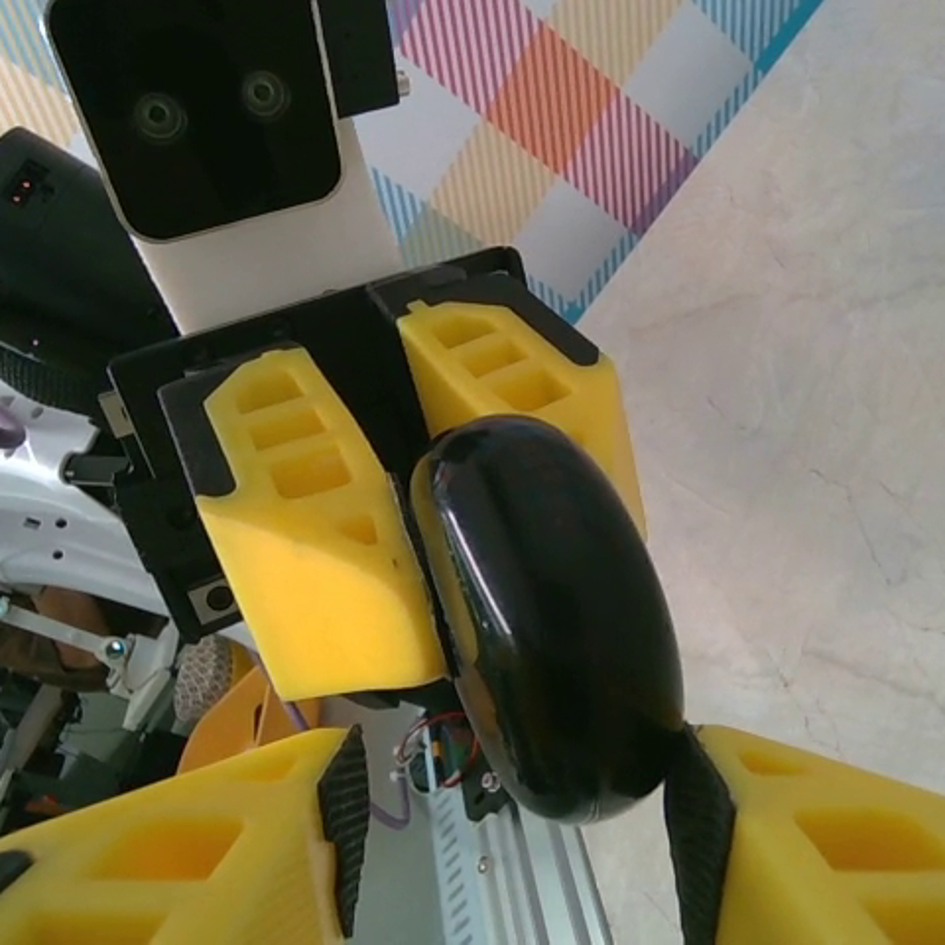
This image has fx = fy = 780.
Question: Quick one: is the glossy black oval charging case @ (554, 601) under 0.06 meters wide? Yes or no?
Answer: Yes.

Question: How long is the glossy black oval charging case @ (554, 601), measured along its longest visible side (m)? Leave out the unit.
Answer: 0.048

